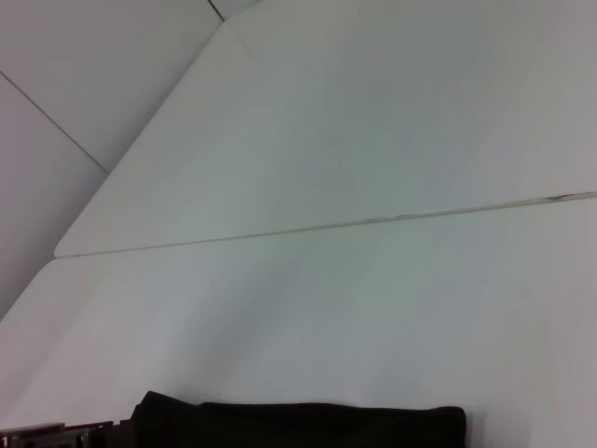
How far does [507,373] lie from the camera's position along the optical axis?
301mm

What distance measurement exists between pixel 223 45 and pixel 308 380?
786 millimetres

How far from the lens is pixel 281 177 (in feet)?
1.915

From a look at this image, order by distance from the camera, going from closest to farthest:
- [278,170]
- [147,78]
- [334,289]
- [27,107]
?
[334,289]
[278,170]
[27,107]
[147,78]

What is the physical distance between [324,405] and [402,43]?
1.413ft

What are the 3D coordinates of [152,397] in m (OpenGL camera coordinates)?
(-0.117, -0.133, -0.440)

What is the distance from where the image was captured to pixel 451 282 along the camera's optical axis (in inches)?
14.31

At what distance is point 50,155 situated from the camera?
2.872ft

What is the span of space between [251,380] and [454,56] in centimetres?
35.9

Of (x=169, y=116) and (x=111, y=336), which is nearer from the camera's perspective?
(x=111, y=336)

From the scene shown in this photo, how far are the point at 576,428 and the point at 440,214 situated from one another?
0.182 m

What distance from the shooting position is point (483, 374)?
0.309m

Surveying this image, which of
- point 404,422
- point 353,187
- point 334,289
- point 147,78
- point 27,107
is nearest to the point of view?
point 404,422

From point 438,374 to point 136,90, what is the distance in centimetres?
81.7

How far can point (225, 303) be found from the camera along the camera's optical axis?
491 millimetres

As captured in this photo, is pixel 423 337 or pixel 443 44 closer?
pixel 423 337

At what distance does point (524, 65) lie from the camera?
0.475m

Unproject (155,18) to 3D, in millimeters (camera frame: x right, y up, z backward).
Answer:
(-262, 365, -1003)

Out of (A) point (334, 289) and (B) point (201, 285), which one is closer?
(A) point (334, 289)

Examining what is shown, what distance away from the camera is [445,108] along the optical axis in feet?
1.637

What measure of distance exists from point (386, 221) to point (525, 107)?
13.7 centimetres

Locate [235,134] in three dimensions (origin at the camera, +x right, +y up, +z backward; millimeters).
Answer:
(-88, 117, -726)

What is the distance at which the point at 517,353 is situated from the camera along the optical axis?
12.04 inches
